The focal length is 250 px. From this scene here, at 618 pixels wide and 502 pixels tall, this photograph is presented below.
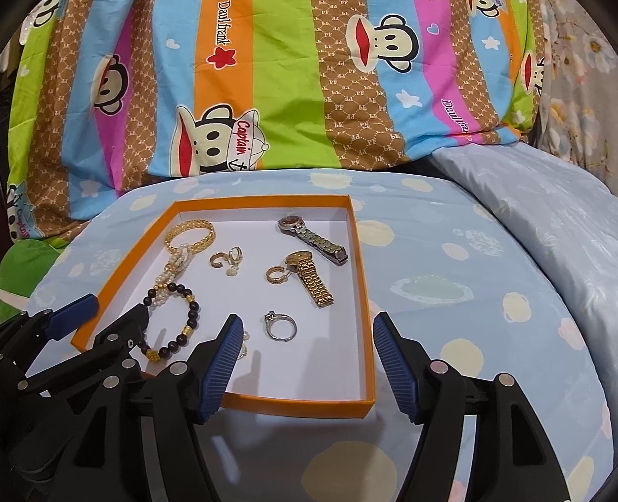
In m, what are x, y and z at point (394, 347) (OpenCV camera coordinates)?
(0.033, 0.037, 0.087)

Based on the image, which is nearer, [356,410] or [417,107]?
[356,410]

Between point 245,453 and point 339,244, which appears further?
point 339,244

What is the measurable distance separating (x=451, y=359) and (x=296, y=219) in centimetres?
19.4

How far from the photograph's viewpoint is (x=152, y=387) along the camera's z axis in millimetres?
59

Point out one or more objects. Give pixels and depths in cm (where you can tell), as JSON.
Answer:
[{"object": "pale blue planet-print cloth", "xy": [446, 276], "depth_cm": 20.0}, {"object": "silver ring", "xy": [280, 326]}, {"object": "tray", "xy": [362, 308], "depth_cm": 16.1}]

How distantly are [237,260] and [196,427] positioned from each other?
149 mm

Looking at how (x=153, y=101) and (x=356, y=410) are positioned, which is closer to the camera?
(x=356, y=410)

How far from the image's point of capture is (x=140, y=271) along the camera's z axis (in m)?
0.206

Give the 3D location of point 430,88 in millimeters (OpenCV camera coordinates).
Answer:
(305, -410, 472)

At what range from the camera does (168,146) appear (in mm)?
449

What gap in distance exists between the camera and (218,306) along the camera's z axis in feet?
0.598

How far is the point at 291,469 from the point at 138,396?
0.286 feet

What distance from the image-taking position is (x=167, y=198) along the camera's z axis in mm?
348

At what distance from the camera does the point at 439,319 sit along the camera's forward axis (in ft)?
0.542

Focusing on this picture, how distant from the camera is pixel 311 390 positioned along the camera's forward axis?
0.130 metres

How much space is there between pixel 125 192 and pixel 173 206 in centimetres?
36.2

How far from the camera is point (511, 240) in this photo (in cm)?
24.1
